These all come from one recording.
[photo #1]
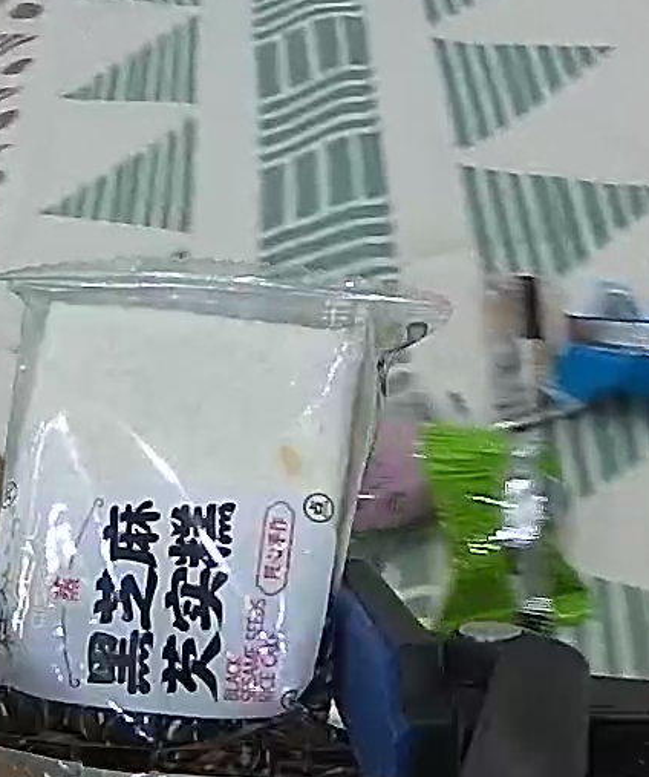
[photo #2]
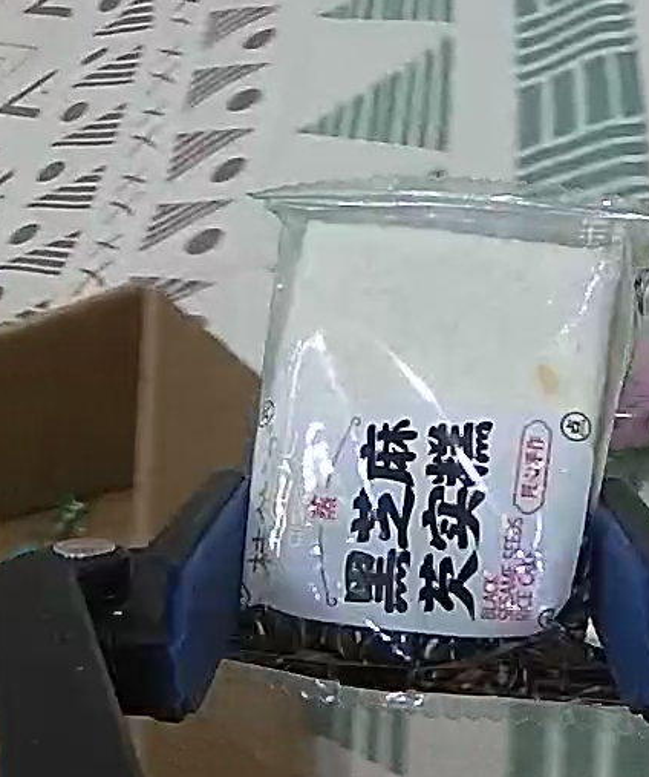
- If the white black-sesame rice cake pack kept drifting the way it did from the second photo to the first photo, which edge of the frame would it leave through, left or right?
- left
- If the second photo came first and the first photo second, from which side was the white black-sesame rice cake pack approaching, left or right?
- right
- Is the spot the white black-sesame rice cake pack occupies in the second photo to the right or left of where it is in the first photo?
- right
